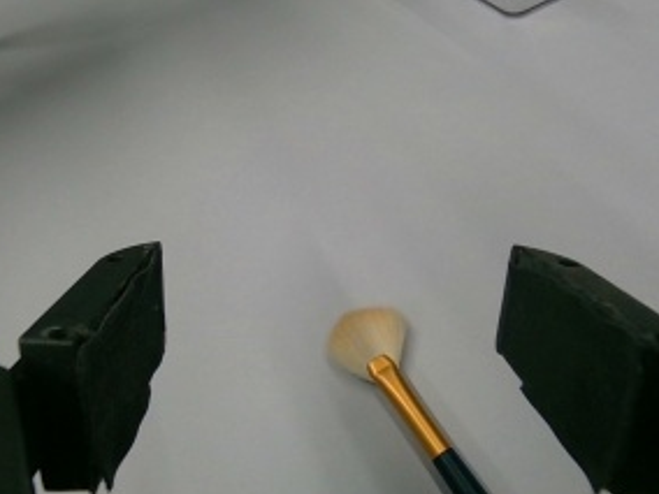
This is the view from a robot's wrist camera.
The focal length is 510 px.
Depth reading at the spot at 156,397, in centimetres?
18.4 cm
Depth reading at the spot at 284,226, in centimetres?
21.9 cm
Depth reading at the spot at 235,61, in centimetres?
30.3 cm
